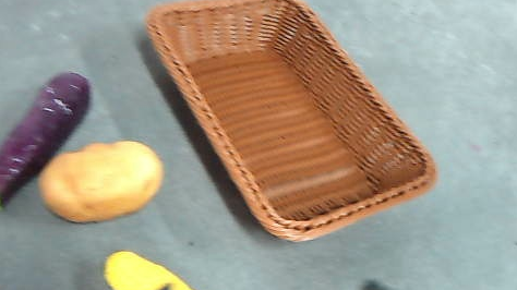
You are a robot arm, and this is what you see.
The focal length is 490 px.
At full length, the potato measures close to 0.096 m.
The potato lies at roughly 0.381 m from the camera.
A grasp on the potato requires a jaw opening of about 0.061 m.
